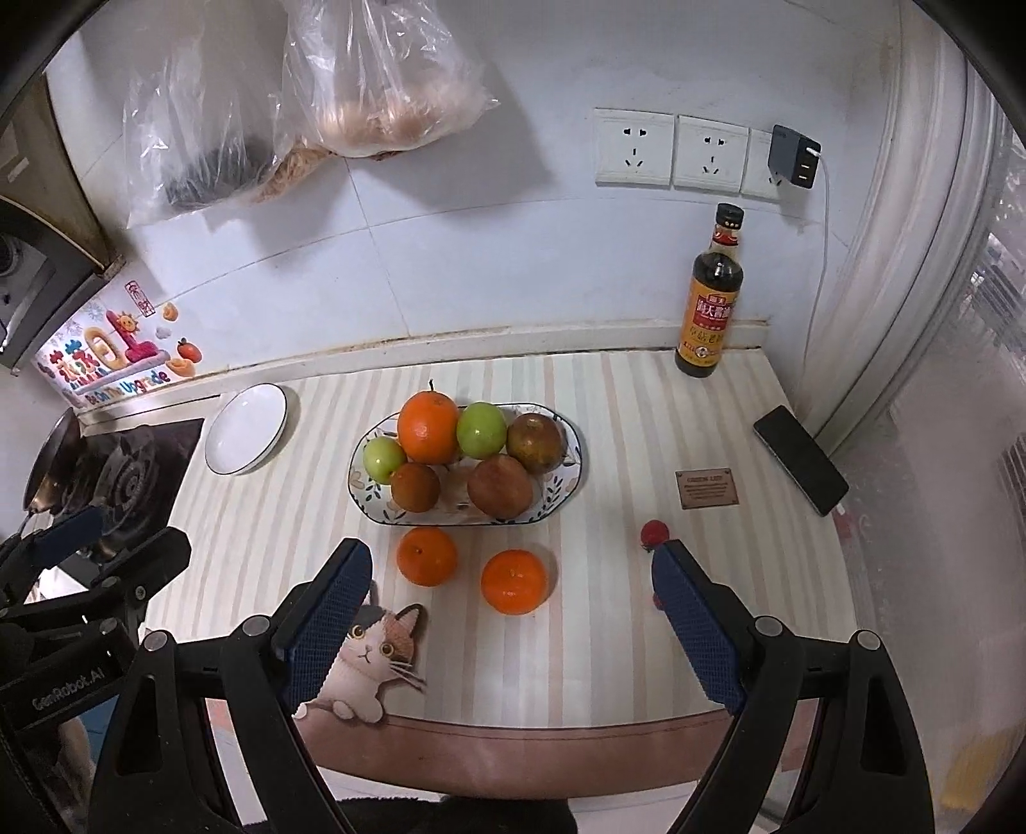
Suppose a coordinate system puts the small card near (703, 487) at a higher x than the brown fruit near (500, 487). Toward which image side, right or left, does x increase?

right

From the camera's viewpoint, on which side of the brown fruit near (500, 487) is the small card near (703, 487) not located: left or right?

left

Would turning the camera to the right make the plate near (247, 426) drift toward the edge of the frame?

yes

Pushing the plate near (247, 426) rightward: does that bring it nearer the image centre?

yes

